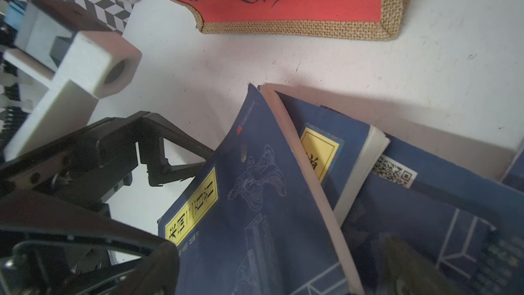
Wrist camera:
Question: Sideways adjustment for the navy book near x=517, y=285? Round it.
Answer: 8 centimeters right

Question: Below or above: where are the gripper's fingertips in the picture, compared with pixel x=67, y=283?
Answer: above

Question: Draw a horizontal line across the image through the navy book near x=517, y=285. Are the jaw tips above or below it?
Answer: above

